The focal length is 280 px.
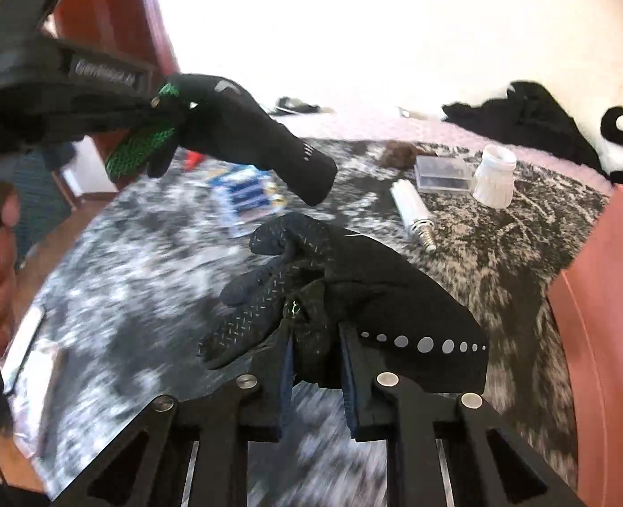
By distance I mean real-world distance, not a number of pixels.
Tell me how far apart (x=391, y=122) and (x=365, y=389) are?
1.693 feet

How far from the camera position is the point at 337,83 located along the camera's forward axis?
569 millimetres

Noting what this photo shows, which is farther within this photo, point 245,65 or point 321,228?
point 245,65

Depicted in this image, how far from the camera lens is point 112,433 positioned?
0.473 feet

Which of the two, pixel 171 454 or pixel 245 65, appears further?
pixel 245 65

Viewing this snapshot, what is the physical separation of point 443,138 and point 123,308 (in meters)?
0.514

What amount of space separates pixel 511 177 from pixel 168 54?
3.145 feet

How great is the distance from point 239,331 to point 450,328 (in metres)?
0.105

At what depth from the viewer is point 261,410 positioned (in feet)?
0.218

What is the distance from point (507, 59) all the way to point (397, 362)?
2.062 ft

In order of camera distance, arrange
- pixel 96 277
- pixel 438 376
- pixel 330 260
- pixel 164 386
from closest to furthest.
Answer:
pixel 438 376 < pixel 330 260 < pixel 164 386 < pixel 96 277

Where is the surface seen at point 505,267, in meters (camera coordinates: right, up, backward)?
(0.176, -0.012, -0.208)

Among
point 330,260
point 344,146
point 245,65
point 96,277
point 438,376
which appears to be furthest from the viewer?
point 245,65

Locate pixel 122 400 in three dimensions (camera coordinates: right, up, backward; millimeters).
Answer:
(-158, -120, -167)

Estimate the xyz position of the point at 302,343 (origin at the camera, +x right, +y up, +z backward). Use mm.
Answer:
(-4, -36, -108)

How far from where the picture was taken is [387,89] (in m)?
0.535

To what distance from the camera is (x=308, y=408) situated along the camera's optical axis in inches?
6.22

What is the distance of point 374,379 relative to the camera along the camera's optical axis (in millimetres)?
76

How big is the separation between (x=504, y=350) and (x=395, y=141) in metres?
0.333

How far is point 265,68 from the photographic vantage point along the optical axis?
0.597 m

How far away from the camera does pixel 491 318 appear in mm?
178

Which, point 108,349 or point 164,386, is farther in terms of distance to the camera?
point 108,349

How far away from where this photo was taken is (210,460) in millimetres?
46
